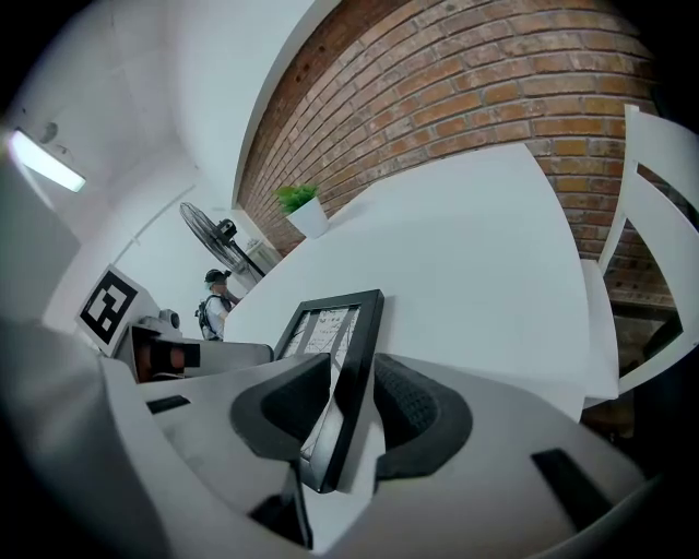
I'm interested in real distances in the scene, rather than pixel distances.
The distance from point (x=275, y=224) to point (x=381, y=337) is 2038 millimeters.
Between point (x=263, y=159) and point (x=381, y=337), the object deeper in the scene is point (x=263, y=159).
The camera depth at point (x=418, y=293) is 138 millimeters.
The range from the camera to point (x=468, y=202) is 195 millimeters.
